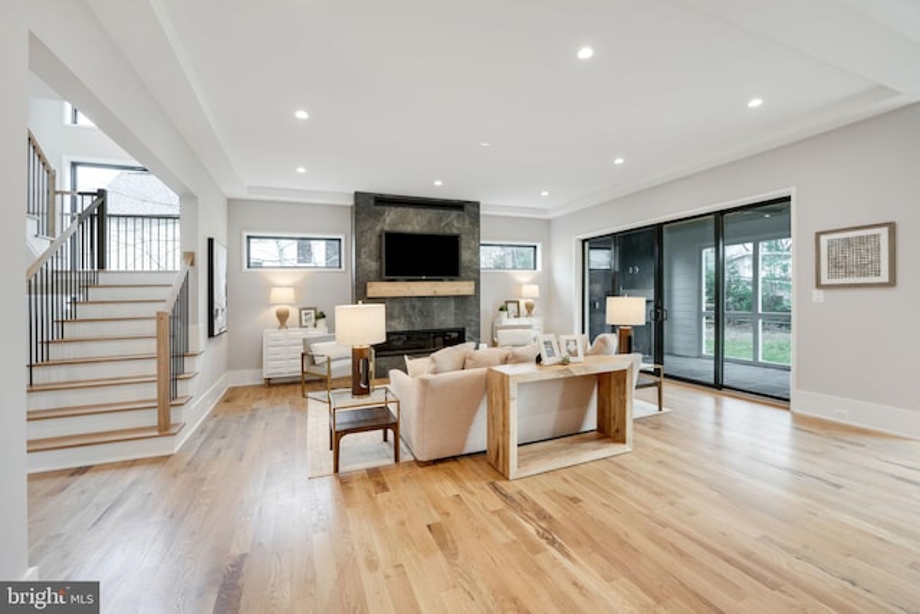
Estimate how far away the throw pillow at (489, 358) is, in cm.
328.1
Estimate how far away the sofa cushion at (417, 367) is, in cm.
332.0
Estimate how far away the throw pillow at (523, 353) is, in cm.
332.2
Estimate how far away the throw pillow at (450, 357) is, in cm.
324.6
